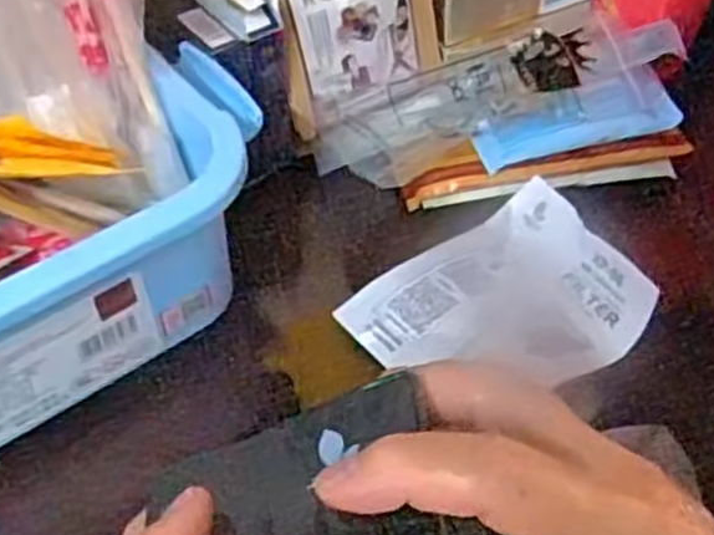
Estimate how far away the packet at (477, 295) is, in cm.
43.1
